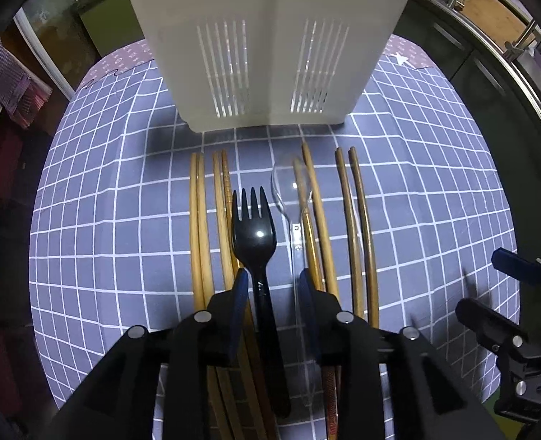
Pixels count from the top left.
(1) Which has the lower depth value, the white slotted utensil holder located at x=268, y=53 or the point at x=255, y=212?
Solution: I'd say the white slotted utensil holder located at x=268, y=53.
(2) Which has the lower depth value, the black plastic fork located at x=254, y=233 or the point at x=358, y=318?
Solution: I'd say the point at x=358, y=318.
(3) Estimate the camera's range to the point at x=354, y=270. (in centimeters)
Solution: 14.0 centimeters.
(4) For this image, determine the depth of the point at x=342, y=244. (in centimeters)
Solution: It's about 14.6 centimeters away.
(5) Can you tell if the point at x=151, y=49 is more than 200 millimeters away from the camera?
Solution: No.
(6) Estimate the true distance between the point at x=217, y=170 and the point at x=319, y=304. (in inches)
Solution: ~4.6 inches
